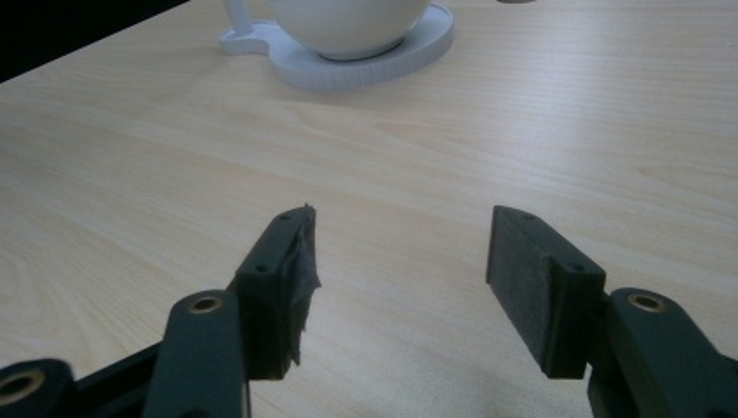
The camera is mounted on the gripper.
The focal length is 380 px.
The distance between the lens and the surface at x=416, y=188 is 20 cm.
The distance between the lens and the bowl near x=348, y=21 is 26 cm.
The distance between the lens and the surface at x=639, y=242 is 16 cm.
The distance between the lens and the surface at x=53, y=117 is 37 cm.
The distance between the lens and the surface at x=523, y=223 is 9 cm.
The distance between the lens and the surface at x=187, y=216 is 22 cm.
